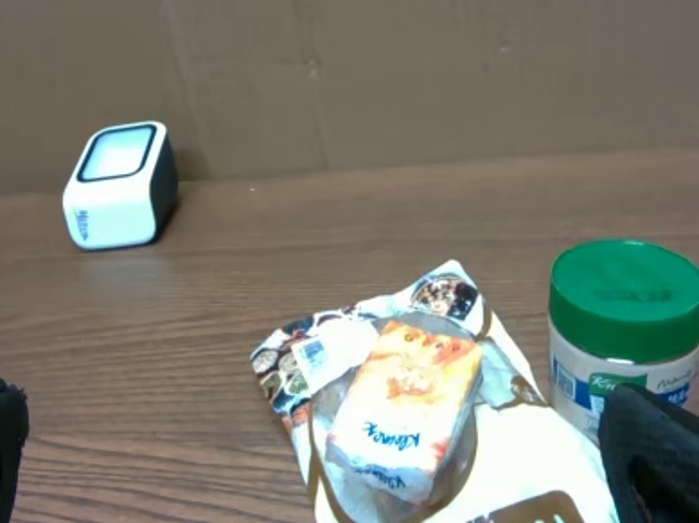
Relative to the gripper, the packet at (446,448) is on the right.
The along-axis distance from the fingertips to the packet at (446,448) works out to 103 millimeters.
